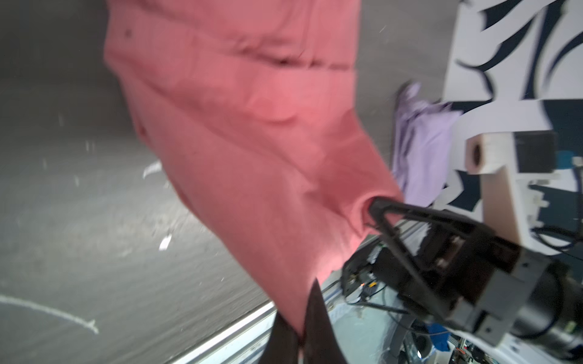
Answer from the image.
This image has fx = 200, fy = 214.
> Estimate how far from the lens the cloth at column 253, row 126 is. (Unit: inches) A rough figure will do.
Approximately 7 inches.
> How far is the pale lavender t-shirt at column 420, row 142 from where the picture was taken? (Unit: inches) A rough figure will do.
Approximately 15 inches.
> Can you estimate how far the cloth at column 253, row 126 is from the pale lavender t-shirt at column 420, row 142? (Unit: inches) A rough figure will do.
Approximately 13 inches.
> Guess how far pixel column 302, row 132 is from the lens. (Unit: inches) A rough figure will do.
Approximately 8 inches.
